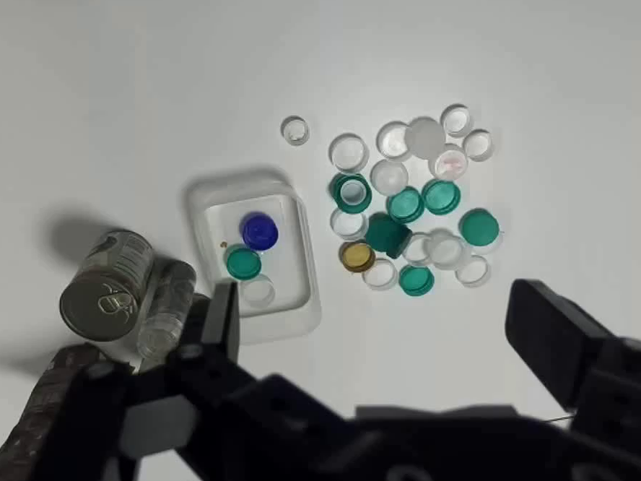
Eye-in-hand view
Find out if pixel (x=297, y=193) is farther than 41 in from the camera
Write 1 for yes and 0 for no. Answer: 0
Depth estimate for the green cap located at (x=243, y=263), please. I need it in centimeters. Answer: around 57 cm
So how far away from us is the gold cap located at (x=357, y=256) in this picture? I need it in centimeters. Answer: around 59 cm
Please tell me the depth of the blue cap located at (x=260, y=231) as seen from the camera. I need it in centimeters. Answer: around 55 cm
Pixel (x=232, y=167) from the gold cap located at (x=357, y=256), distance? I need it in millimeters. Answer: around 180 mm
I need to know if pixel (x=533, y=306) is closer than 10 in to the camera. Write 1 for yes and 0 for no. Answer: 1
